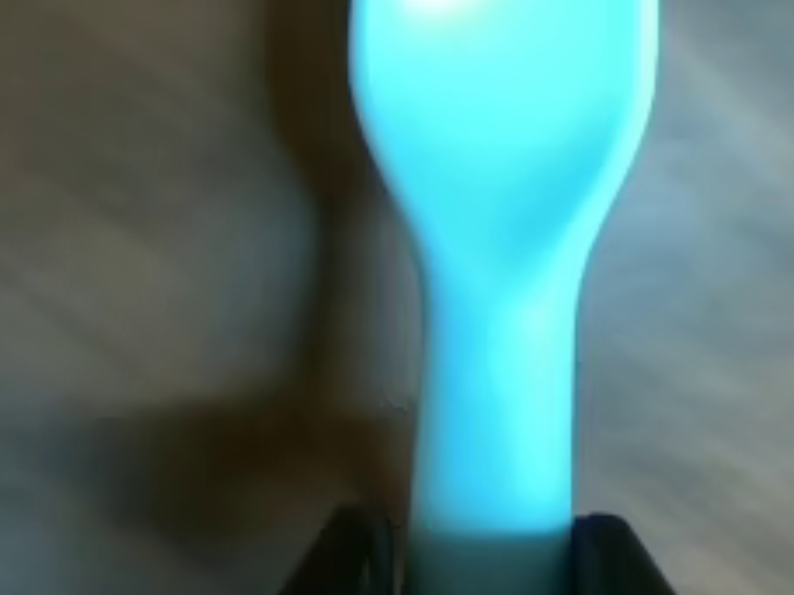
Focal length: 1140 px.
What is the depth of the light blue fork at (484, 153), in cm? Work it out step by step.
Physical size ≈ 2.0 cm
Opposite edges: (374, 153), (632, 153)
Size in the image = 632 - 374 = 258 px
Depth = focal length * physical size / size in the image = 1140 * 2.0 / 258 = 8.8 cm
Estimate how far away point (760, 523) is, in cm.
13.1
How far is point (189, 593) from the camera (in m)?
0.116
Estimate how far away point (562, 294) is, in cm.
8.8
